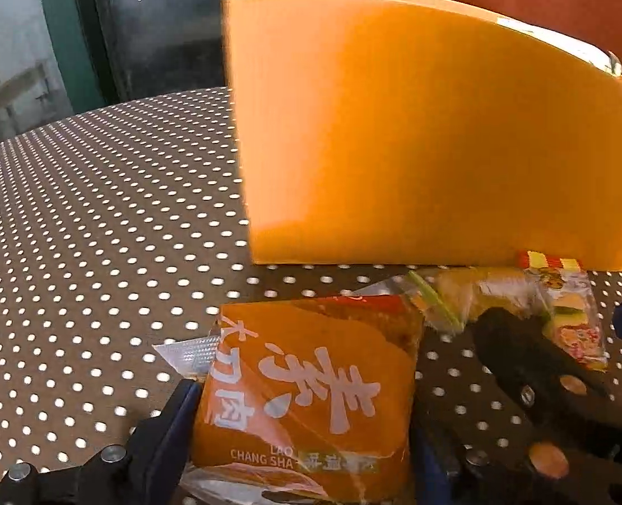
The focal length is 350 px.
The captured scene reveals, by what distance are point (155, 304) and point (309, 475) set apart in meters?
0.094

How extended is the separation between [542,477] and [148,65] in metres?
0.616

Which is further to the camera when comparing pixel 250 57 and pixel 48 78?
pixel 48 78

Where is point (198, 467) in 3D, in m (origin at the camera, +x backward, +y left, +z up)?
(-0.080, 0.032, -0.061)

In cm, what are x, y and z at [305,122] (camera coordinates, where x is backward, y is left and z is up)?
(-9.2, 0.1, 3.7)

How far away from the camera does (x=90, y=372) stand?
10.9 centimetres

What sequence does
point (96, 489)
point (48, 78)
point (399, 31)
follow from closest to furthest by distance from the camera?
1. point (96, 489)
2. point (399, 31)
3. point (48, 78)

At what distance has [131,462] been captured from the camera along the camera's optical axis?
62 millimetres

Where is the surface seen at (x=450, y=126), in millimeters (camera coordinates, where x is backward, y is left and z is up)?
(-91, -41, 38)

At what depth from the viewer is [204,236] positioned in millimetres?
159

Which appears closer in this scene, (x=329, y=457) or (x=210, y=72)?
(x=329, y=457)

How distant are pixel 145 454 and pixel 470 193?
125 millimetres

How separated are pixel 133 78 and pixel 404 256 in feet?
1.805

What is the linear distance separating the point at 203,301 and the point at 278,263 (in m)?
0.034

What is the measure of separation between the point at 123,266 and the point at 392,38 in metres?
0.145

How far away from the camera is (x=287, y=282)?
14.1cm

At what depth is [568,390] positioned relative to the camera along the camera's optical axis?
0.058 m

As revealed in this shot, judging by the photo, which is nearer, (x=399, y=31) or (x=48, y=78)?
(x=399, y=31)

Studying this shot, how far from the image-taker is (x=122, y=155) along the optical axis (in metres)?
0.222

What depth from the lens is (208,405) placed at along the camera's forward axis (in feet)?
0.283

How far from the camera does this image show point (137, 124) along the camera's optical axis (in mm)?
262

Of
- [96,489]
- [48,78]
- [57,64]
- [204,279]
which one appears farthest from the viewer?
[48,78]

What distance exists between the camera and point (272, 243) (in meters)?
0.129
